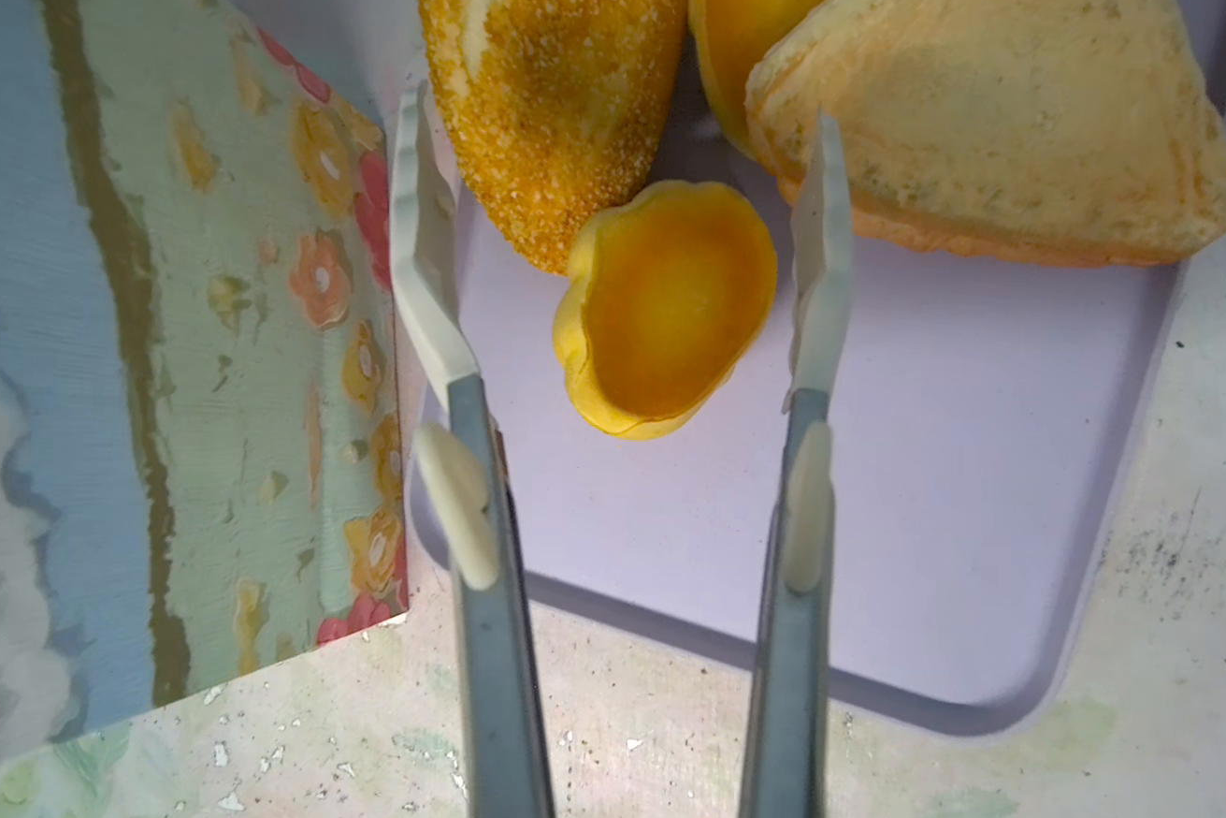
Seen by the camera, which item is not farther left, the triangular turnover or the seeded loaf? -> The triangular turnover
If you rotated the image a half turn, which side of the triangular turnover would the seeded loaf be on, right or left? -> Right
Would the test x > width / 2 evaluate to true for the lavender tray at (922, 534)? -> Yes
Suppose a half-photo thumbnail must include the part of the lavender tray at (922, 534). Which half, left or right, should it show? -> Right
